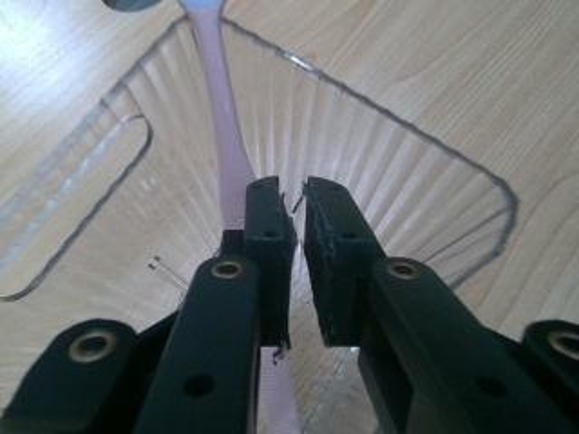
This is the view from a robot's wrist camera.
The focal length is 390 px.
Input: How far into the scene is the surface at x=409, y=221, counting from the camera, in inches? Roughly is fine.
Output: approximately 8 in
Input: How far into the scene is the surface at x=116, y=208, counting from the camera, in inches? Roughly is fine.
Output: approximately 8 in
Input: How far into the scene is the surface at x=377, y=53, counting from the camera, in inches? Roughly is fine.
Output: approximately 9 in
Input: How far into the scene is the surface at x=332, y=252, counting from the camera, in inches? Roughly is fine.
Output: approximately 3 in
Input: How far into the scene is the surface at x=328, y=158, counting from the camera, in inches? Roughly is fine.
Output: approximately 8 in
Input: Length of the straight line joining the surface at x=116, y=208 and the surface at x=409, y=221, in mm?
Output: approximately 150 mm
